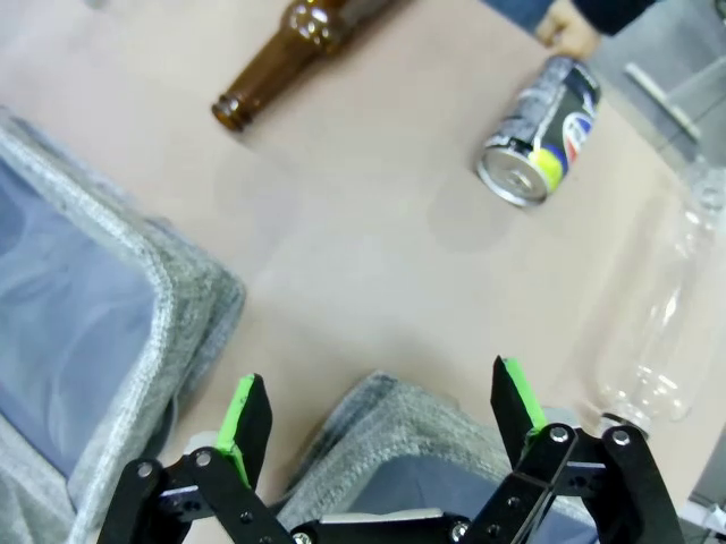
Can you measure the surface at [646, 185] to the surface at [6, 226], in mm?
508

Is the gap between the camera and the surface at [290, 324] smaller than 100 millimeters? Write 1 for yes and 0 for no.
0

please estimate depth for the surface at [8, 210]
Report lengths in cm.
21.7

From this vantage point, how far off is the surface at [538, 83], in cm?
24.4

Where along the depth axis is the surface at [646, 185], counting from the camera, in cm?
29.3

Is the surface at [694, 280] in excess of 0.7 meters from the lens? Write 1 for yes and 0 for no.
0

